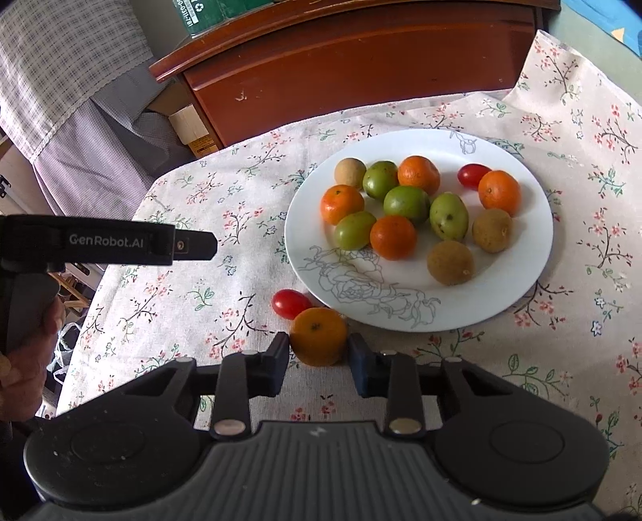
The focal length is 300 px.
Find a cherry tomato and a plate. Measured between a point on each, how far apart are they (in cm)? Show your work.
Cherry tomato: at (288, 303), depth ≈ 19.0 cm
Plate: at (397, 295), depth ≈ 17.2 cm
Difference in the image plane ≈ 6.6 cm
Depth difference = 19.0 - 17.2 = 1.8 cm
Straight-line distance = √(difference in the image plane² + depth difference²) = √(6.6² + 1.8²) = 6.8 cm
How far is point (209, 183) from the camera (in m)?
0.35
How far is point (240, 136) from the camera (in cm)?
36.5
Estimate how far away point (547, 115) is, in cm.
22.6
